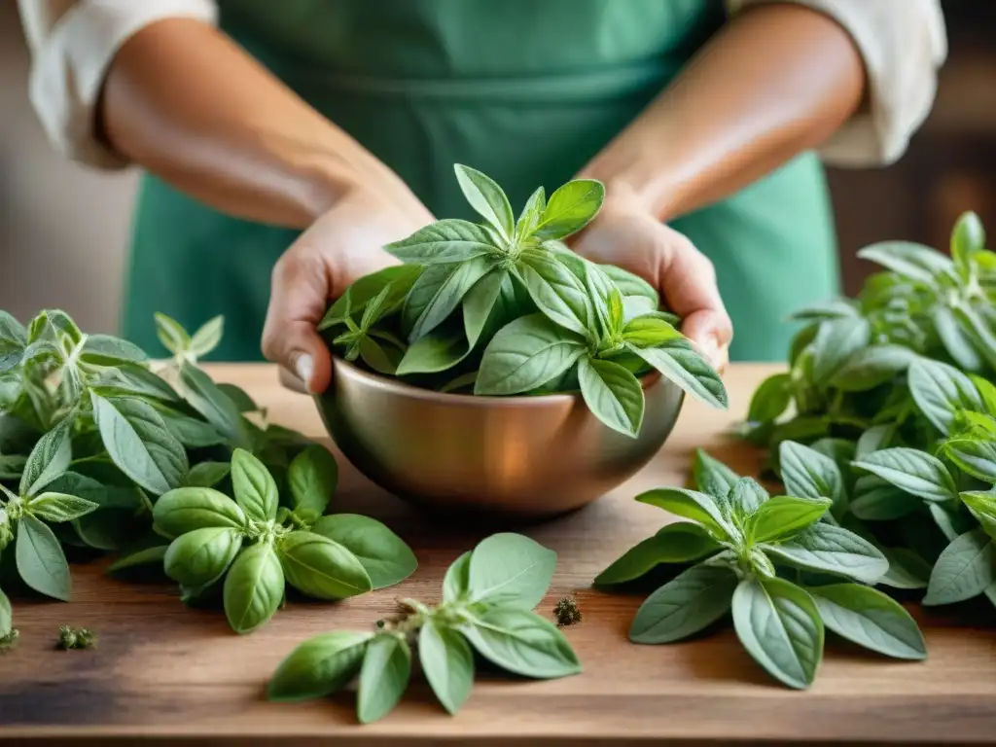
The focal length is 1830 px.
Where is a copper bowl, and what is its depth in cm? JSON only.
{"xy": [488, 444], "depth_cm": 85.5}
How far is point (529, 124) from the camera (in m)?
1.266
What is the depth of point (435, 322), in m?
0.839
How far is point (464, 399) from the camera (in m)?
0.848
